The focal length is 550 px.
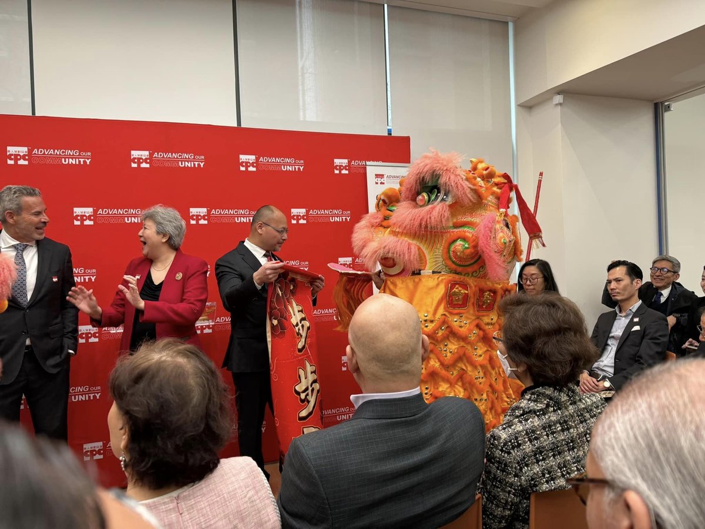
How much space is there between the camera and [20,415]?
344cm

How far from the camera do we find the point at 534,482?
1.46m

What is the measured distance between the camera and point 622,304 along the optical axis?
12.5 feet

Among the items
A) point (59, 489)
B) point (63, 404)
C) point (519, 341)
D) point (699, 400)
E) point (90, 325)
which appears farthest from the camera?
point (90, 325)

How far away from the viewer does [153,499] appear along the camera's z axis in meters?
1.16

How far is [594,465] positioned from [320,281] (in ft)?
8.21

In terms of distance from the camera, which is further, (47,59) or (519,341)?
(47,59)

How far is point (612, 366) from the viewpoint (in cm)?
376

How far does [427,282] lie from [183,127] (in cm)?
246

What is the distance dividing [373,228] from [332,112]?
2.22 meters

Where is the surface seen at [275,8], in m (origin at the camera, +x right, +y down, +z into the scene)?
(-0.64, -2.13, 4.55)

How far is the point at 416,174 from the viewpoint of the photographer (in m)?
2.73

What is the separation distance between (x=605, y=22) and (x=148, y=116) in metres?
3.72

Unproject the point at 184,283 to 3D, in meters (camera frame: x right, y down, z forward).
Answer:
(-1.01, 0.11, 3.28)

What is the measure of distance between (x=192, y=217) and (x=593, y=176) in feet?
12.0

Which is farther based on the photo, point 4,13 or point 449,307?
point 4,13

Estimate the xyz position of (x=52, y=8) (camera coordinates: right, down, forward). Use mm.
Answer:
(-2146, -1831, 3912)

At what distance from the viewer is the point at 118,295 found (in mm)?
3355

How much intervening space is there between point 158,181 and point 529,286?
2.87 meters

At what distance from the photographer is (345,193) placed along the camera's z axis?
4570 mm

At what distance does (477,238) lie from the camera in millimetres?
2557

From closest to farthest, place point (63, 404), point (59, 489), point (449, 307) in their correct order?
point (59, 489)
point (449, 307)
point (63, 404)

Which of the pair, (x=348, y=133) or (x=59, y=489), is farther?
(x=348, y=133)
